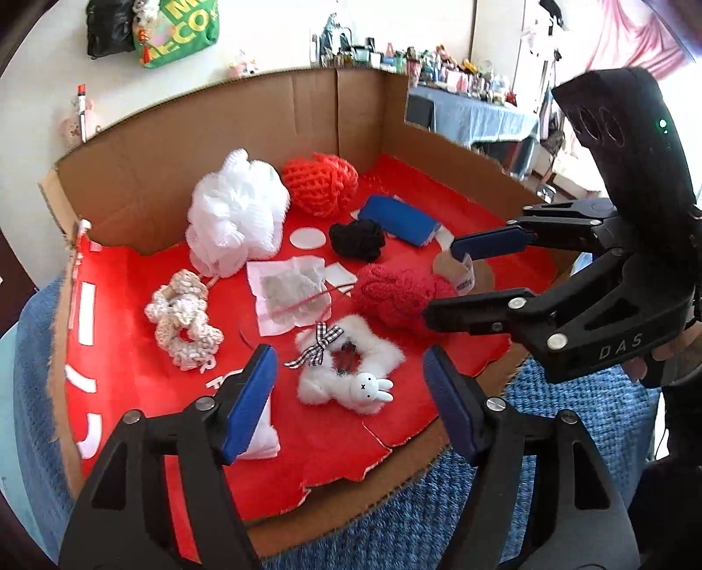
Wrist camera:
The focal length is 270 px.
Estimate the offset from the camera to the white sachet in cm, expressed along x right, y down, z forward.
(-4.0, 0.9, 17.9)
